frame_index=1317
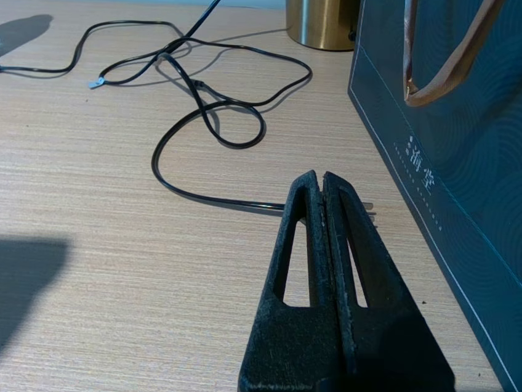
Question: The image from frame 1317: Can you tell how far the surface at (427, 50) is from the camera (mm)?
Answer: about 236 millimeters

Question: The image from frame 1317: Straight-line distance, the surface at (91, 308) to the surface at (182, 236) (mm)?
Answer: about 73 millimeters

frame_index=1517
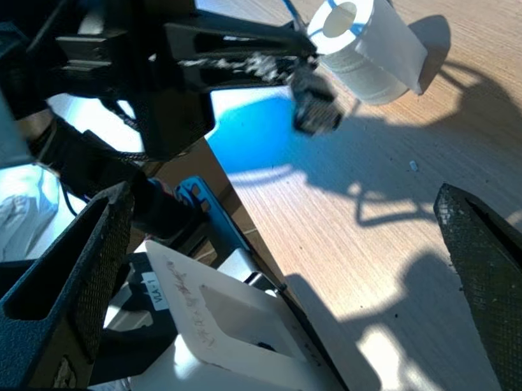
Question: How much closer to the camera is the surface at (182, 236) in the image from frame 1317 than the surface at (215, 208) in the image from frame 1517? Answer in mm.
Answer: 386 millimeters

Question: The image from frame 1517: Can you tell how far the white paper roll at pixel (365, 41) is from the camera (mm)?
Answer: about 367 millimeters

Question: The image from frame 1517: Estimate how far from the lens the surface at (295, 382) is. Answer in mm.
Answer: about 345 millimeters

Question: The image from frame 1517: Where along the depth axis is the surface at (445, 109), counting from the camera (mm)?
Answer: about 399 millimeters

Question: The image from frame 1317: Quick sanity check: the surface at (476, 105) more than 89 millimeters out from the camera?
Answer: yep

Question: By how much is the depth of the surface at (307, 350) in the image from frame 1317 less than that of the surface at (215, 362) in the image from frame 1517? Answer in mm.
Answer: 207 millimeters

